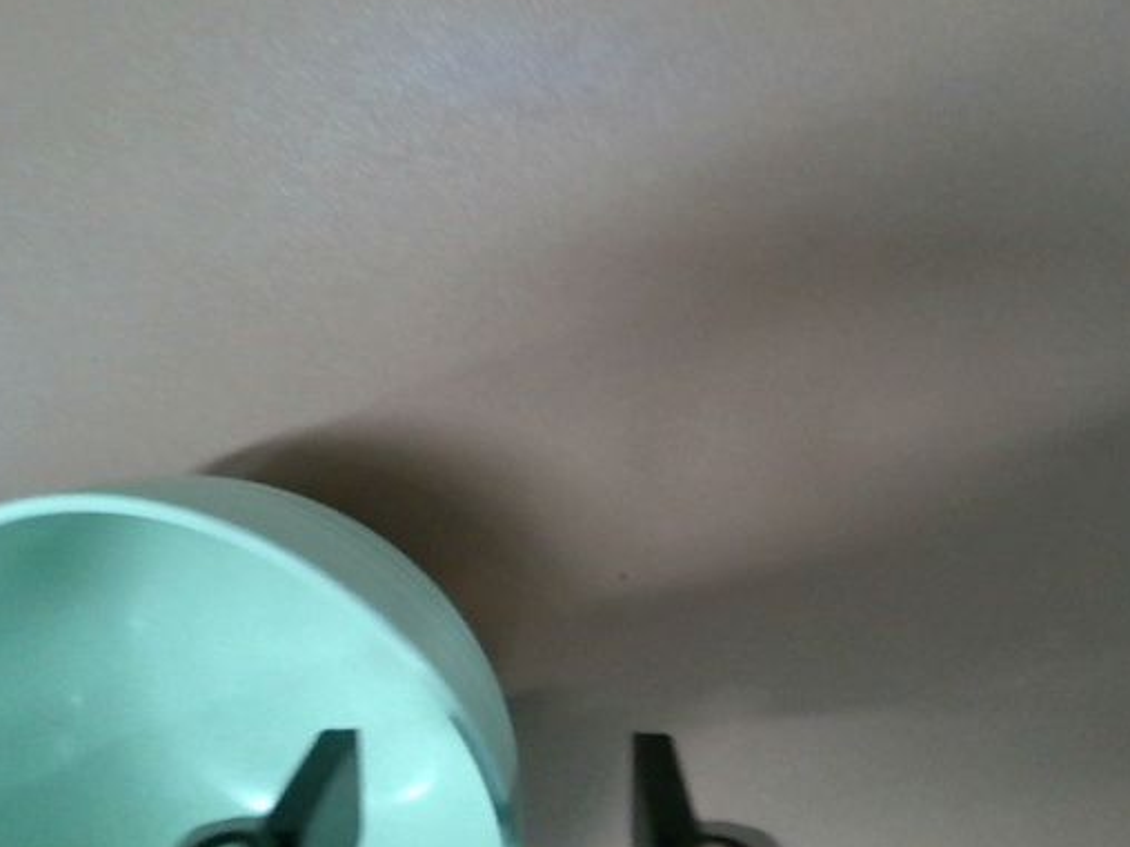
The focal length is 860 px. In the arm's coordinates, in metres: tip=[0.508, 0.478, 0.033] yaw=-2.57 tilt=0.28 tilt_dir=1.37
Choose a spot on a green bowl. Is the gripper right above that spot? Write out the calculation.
Green bowl: at (103, 672)
Spot straight below the gripper: (500, 779)
Gap right in the image ≈ -0.099 m
Gap up in the image ≈ 0.002 m
Image right, in the arm's axes = (cos(yaw), sin(yaw)) = (cos(-2.57), sin(-2.57)) = (-0.841, -0.541)
Image up, in the arm's axes = (-sin(yaw), cos(yaw)) = (0.541, -0.841)
Move = gap right · image right + gap up · image up = -0.099 · (-0.841, -0.541) + 0.002 · (0.541, -0.841) = (0.084, 0.052) m
Goal = tip + move = (0.508, 0.478) + (0.084, 0.052) = (0.592, 0.530) m
Distance to move = √(0.084² + 0.052²) = 0.099 m
Lined up (within 0.02 m)? 0.099 ≥ 0.02, so no
